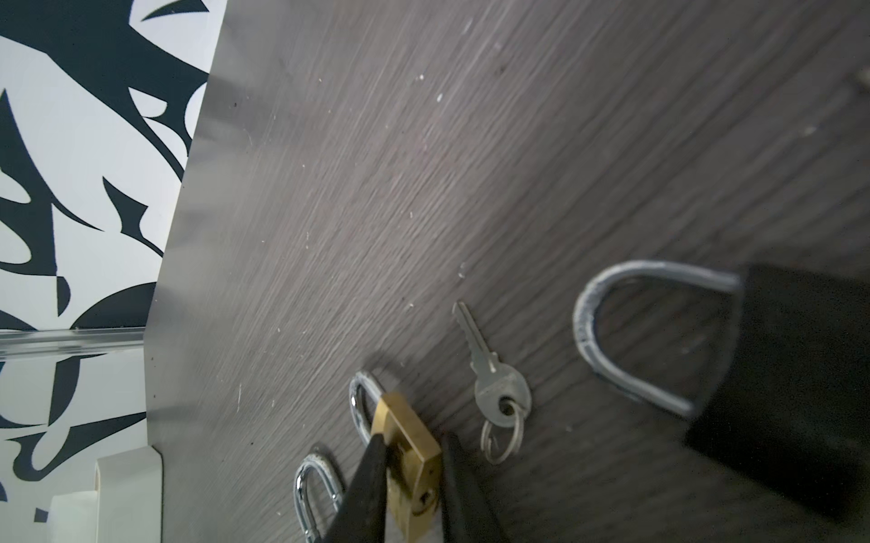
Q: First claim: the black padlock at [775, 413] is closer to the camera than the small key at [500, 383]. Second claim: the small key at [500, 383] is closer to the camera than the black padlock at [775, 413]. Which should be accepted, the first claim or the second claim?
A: The first claim.
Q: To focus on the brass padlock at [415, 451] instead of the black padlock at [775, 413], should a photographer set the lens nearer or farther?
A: Farther.
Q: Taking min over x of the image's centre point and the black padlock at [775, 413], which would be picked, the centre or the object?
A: The centre.
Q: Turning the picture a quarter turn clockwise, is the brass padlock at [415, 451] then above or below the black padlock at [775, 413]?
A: Above.
